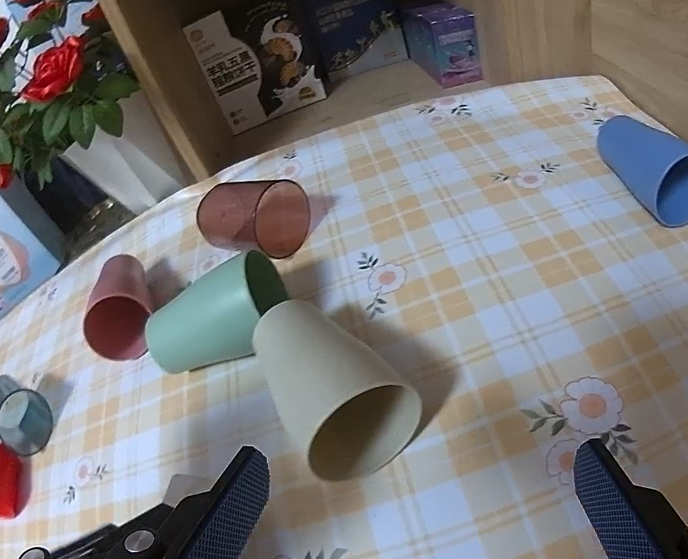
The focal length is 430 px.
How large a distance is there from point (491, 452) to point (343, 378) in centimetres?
9.8

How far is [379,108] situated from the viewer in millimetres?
604

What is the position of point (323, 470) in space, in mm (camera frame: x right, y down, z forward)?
(-14, 102, 216)

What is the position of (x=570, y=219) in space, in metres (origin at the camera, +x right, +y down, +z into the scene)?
(0.184, -0.055, 0.317)

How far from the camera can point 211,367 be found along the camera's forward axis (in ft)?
1.09

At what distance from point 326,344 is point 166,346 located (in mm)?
146

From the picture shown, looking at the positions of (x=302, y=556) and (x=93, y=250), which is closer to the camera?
(x=302, y=556)

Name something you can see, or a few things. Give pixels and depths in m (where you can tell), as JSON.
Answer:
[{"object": "cream cup", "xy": [342, 393], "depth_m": 0.196}, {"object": "grey cup", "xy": [180, 490]}]

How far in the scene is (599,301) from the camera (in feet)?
0.85

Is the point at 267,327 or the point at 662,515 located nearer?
the point at 662,515

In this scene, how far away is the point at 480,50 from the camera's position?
21.71 inches

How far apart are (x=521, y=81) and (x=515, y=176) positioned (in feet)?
0.73

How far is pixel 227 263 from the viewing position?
0.29 metres

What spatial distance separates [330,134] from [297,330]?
348mm

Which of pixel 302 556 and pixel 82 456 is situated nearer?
pixel 302 556

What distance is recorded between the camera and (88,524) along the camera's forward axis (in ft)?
0.89

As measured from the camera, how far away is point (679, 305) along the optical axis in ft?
0.77

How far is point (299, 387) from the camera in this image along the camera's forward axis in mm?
216
